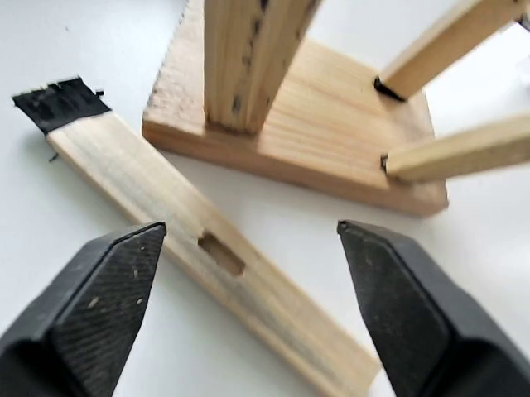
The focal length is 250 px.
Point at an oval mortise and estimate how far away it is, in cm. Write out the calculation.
Location: (216, 250)
Edges: (203, 236), (241, 274)
Span in pixels = √((241 − 203)² + (274 − 236)²) = 54 px
Physical span ≈ 2.9 cm
Distance = focal length × physical span / span in pixels = 250 × 2.9 / 54 = 13.4 cm
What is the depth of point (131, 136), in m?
0.138
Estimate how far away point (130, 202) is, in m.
0.127
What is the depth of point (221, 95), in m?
0.129
